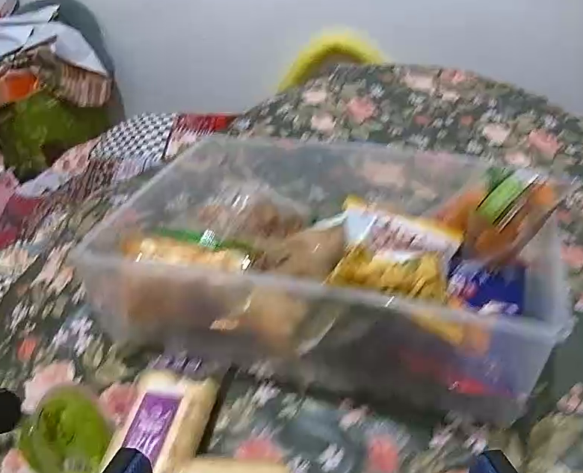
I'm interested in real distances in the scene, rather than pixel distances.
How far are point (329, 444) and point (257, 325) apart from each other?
2.73 inches

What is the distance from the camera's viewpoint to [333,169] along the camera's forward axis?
33.0 cm

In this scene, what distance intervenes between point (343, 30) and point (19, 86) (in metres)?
1.114

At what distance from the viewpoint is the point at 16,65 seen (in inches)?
53.12

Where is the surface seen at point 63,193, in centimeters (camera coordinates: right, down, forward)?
(-53.7, -12.6, 101.2)

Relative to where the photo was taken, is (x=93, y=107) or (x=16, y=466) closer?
(x=16, y=466)

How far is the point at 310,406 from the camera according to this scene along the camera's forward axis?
0.228 metres

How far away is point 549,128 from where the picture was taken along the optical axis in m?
0.581

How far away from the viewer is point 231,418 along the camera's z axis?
0.748ft

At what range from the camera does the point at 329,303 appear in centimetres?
19.6

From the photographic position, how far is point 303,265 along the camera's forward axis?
0.784 feet

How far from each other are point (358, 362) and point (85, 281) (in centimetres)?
16.2

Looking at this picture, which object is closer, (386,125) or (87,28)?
(386,125)

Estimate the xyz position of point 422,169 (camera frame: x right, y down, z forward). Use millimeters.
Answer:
(87, -48, 305)

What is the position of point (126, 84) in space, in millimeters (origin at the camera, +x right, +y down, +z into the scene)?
(-657, -645, 1735)

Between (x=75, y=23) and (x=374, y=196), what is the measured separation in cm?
169.3

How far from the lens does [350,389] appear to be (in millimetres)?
230

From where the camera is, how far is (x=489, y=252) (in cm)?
23.2

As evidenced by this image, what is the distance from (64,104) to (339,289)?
1670 mm

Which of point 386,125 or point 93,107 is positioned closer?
point 386,125

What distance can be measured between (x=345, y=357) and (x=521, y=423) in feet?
0.320

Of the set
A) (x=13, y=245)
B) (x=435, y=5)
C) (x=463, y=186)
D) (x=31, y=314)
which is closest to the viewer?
(x=463, y=186)

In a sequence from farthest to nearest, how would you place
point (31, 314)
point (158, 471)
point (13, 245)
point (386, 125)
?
1. point (13, 245)
2. point (386, 125)
3. point (31, 314)
4. point (158, 471)
